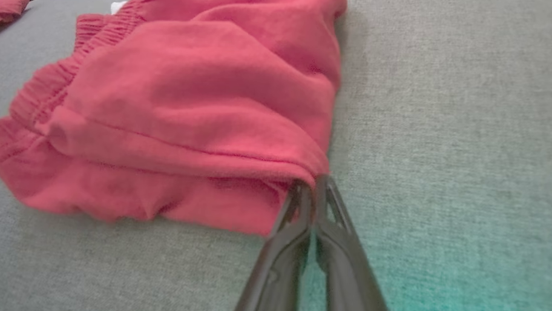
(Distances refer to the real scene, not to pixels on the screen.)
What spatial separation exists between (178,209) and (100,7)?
0.954ft

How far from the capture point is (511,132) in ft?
0.36

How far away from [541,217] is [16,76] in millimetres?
348

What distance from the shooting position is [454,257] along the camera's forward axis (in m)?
0.09

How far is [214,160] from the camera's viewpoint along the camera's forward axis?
0.350 feet

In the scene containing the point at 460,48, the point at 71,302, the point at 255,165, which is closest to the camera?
the point at 255,165

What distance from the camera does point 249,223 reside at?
0.11 metres

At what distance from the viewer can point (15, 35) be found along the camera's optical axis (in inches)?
13.11

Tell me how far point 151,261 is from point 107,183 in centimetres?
3.8

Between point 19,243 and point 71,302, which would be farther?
point 19,243

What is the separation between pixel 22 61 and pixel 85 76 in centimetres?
22.1

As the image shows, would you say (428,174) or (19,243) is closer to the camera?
(428,174)

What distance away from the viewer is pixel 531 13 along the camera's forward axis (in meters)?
0.15

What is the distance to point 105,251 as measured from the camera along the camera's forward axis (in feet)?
0.43

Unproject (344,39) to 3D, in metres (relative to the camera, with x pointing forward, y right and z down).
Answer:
(0.172, 0.040, -0.068)

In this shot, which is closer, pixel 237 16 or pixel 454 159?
pixel 454 159

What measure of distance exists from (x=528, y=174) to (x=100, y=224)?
0.18 m

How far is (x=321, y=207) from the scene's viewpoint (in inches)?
3.26

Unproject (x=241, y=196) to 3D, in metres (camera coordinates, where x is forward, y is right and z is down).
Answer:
(0.118, -0.013, 0.016)

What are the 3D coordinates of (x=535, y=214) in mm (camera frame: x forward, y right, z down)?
(90, 88, 20)

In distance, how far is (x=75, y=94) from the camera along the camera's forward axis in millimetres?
116

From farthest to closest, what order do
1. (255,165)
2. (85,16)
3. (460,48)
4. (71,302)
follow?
(85,16) → (460,48) → (71,302) → (255,165)
